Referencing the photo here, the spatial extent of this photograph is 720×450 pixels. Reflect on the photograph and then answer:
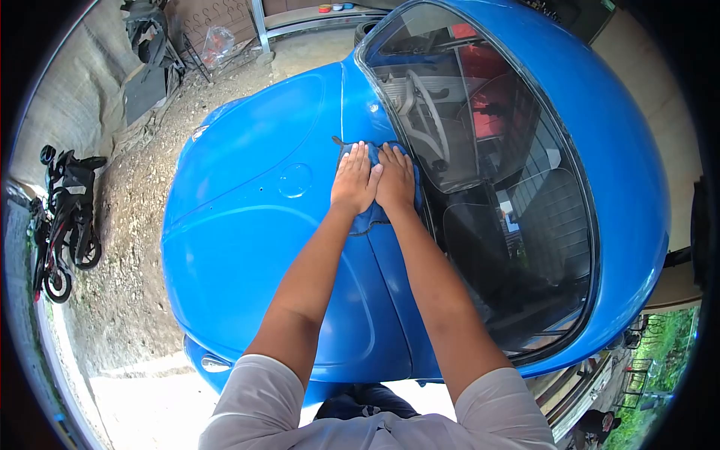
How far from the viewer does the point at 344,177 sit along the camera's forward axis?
51.3 centimetres

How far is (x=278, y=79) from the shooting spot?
1658mm

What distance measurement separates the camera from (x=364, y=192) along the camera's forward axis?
0.486 m

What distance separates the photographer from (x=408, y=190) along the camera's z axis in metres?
0.488

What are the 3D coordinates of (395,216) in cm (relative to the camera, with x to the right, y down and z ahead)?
(7.6, -3.7, 46.4)

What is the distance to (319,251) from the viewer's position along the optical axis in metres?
0.358

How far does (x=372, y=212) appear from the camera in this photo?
517 millimetres

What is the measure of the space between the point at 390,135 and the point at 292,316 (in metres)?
0.488

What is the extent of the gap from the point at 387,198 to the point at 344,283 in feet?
0.759

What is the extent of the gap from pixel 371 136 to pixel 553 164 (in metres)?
0.434

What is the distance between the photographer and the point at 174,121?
4.996ft

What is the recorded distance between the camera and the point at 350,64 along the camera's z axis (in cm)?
67.7

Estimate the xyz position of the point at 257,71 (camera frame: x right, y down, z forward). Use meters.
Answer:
(-0.985, -1.594, 1.674)

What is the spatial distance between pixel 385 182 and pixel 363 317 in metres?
0.313

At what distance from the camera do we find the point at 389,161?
1.641ft

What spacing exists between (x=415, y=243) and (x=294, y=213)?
0.305 metres

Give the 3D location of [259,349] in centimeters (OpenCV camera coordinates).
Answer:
(-12.5, 14.7, 24.8)

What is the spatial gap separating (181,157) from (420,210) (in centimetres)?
112.3
